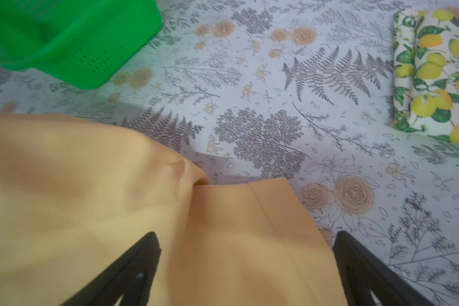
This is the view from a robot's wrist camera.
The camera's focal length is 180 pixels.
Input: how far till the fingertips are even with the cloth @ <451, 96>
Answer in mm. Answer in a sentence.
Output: Only counting the approach direction, the cloth @ <451, 96> is forward of the fingertip plane by 134 mm.
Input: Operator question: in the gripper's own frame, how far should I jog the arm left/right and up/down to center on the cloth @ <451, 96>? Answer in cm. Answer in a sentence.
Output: Aligning the claw with the cloth @ <451, 96> in the tool frame takes 21.9 cm to the right and 3.9 cm up.
